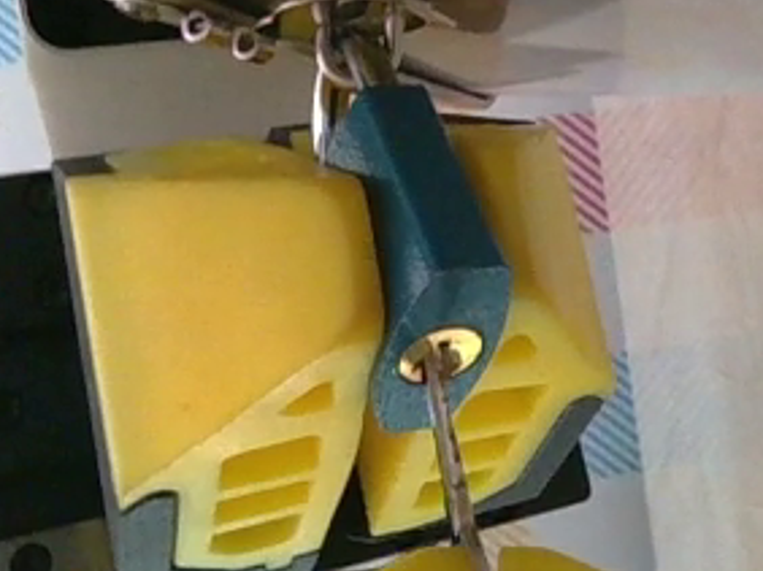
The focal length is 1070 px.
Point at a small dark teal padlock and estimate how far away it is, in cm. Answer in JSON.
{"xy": [442, 266], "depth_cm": 8.9}
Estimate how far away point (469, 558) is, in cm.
8.7
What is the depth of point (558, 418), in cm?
12.1
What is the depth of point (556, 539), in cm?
75.8
